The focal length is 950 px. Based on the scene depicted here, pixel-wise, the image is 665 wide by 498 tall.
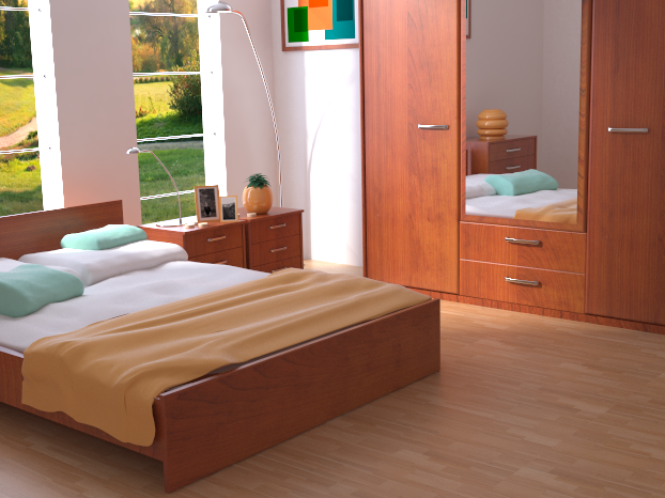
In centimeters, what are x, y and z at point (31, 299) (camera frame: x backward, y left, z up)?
(-355, 114, -19)

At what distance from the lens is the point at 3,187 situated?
22.6ft

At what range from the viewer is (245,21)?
546 cm

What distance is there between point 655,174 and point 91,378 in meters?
2.60

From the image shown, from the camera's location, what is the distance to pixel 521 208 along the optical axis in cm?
460

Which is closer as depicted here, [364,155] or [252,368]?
[252,368]

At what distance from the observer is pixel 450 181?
484cm

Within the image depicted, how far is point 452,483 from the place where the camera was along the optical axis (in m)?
2.77

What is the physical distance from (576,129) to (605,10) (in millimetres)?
539

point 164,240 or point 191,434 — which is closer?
point 191,434

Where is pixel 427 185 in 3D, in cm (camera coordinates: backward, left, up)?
(-493, -49, 33)

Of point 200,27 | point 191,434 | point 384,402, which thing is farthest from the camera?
point 200,27

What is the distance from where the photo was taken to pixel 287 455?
9.82 ft

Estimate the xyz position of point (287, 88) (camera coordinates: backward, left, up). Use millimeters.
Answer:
(-6051, 291, 1029)

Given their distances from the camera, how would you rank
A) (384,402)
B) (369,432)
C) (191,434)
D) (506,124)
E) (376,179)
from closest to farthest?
1. (191,434)
2. (369,432)
3. (384,402)
4. (506,124)
5. (376,179)

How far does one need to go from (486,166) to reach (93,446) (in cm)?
245

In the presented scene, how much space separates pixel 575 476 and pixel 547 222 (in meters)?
1.92

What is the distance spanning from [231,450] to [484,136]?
7.74ft

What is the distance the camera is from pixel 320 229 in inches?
238

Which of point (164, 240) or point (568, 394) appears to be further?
point (164, 240)

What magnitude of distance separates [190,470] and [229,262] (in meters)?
2.27

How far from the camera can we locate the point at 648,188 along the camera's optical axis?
4.20 metres

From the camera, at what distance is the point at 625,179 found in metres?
4.25
